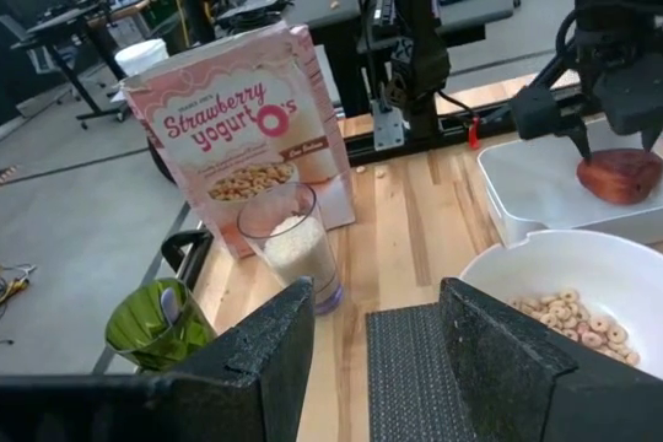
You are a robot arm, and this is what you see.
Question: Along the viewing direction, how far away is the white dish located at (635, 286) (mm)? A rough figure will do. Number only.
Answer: 327

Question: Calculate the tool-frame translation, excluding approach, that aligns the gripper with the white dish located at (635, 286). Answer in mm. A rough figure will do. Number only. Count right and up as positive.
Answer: [232, -104]

